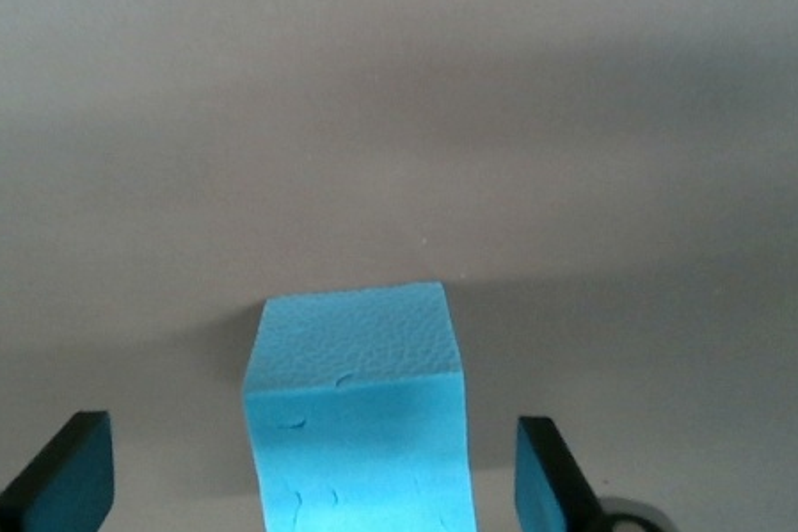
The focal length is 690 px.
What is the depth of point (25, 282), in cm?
22.8
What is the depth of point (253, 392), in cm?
17.8
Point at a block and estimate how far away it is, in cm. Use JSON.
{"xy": [354, 404], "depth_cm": 17.8}
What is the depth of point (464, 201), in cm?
22.3
